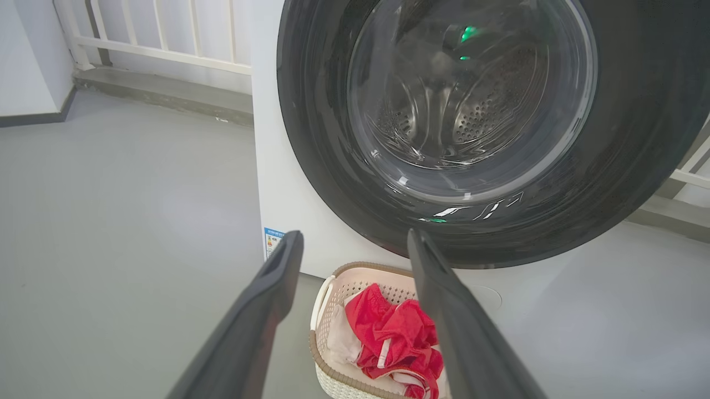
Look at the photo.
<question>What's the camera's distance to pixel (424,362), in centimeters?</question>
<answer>46.0 cm</answer>
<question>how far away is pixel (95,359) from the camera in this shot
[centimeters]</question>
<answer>46.1 cm</answer>
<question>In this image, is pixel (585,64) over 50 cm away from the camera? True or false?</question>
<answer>False</answer>
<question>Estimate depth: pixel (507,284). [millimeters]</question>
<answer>568 mm</answer>
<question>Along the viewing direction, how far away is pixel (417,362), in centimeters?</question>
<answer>46.6 cm</answer>
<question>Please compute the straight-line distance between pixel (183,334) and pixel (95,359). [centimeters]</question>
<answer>14.8 cm</answer>
